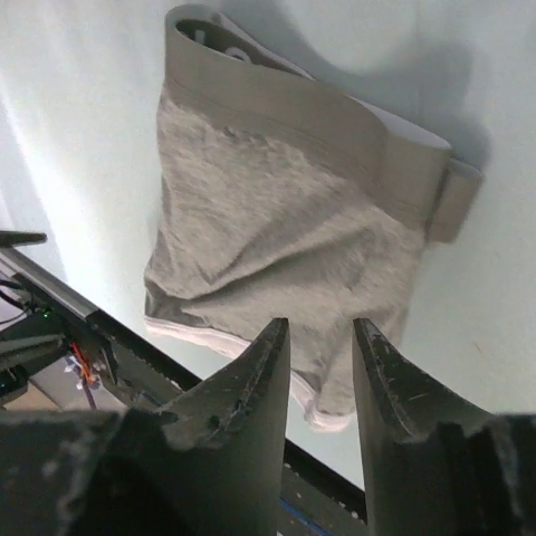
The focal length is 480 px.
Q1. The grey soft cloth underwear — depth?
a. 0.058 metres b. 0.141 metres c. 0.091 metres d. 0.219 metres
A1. d

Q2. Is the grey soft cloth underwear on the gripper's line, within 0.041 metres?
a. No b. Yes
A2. b

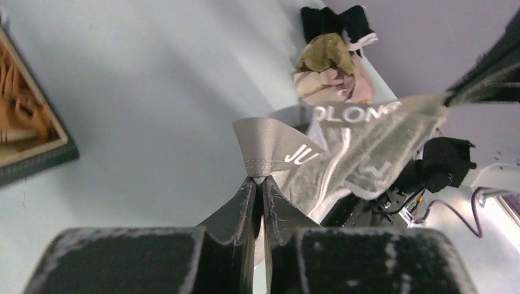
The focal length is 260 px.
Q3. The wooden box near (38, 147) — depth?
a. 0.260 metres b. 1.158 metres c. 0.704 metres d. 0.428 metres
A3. a

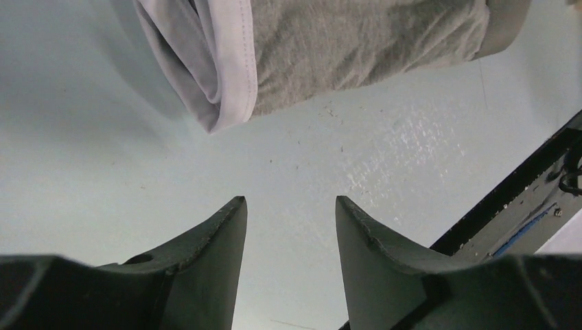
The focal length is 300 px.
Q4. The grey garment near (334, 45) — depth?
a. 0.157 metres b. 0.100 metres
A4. a

